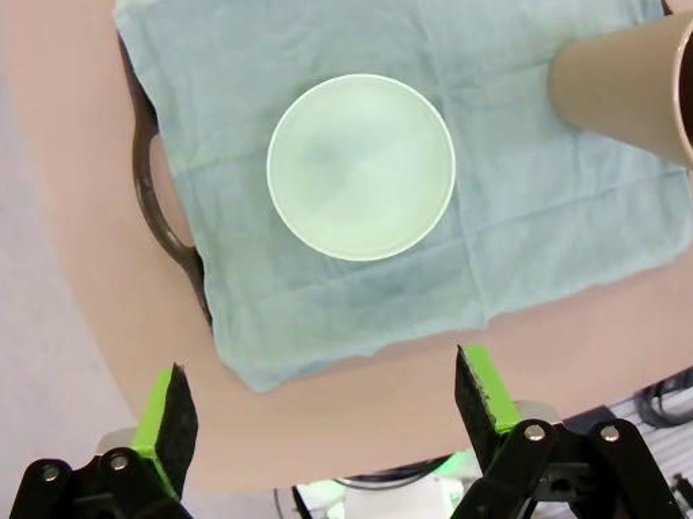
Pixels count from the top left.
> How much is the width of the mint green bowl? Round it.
Probably around 11 cm.
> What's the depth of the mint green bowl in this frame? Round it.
Around 34 cm.
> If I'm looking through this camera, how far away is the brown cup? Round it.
About 19 cm.
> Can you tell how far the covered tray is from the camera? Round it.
It's roughly 32 cm from the lens.
